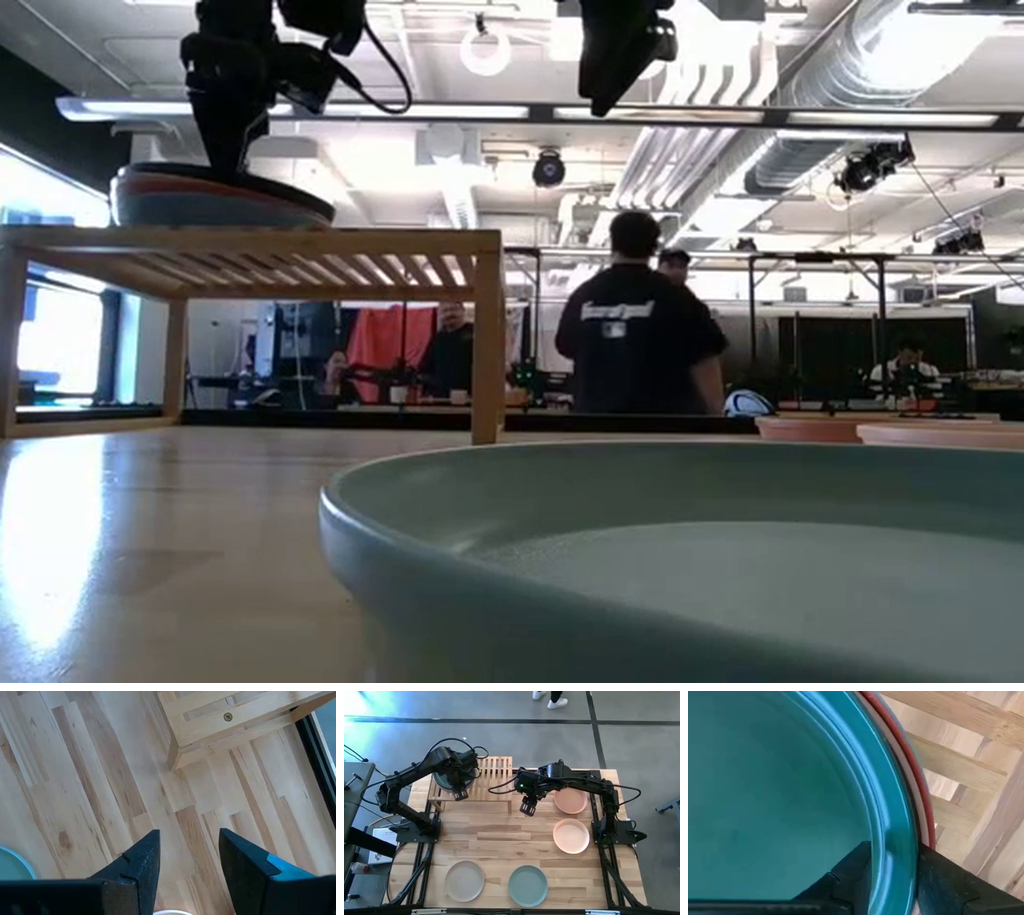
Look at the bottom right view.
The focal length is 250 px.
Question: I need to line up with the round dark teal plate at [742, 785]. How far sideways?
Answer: 2.9 in to the left

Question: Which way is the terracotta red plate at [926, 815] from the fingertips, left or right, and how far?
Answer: 0.4 in to the right

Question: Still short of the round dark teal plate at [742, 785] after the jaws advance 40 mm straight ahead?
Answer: no

